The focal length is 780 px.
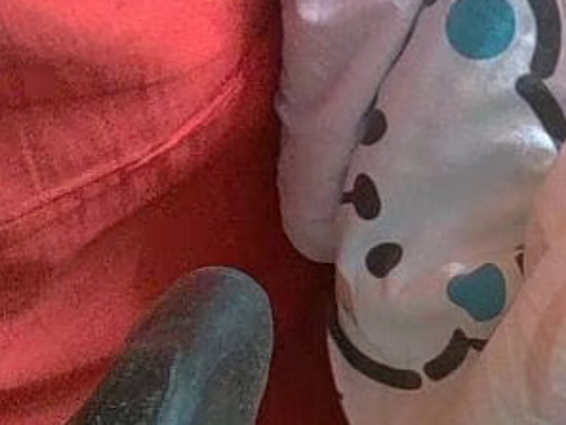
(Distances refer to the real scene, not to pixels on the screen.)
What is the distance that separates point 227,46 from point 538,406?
7.06 inches

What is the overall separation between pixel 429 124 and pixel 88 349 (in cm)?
17.1

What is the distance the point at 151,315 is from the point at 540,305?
0.515 feet

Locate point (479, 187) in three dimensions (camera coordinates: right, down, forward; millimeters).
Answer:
(80, -11, 314)

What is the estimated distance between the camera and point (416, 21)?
12.33 inches

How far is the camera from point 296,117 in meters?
0.364

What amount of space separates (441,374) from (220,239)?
123 millimetres

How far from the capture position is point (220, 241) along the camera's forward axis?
1.247 ft

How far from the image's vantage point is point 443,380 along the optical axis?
33.7cm

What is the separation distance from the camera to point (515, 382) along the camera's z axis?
9.16 inches

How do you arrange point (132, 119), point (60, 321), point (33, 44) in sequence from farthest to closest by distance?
1. point (60, 321)
2. point (132, 119)
3. point (33, 44)

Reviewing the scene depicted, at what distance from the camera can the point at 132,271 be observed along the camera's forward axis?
338 mm

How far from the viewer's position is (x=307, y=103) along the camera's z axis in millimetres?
355

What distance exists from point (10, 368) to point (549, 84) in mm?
236

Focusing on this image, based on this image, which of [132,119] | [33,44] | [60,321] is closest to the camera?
[33,44]

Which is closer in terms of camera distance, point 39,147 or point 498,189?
point 39,147

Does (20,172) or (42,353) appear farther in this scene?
(42,353)

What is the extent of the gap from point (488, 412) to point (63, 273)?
0.547 ft

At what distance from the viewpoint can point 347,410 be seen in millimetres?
377

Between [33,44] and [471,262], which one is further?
[471,262]

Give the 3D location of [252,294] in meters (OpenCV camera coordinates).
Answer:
(-0.004, 0.011, 0.102)

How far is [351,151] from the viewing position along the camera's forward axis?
348 mm

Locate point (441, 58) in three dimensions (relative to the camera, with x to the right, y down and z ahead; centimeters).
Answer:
(6.3, -6.2, 30.9)
